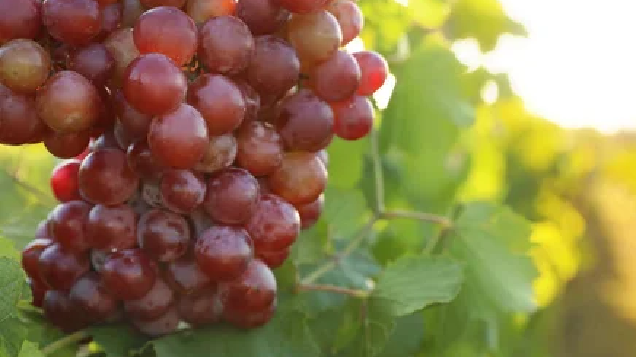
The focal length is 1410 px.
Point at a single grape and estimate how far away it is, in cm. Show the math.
Pixel: (178, 137)
Edges: (164, 165), (194, 108)
Apparent size = √((194 − 164)² + (165 − 108)²) = 64 px
Physical size ≈ 2.0 cm
Depth = focal length × physical size ÷ apparent size = 1410 × 2.0 ÷ 64 = 44.1 cm
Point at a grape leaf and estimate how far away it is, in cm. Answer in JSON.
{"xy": [234, 354], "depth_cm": 47.7}
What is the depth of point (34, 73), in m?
0.422
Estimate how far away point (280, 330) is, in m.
0.495
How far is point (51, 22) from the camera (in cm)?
42.2
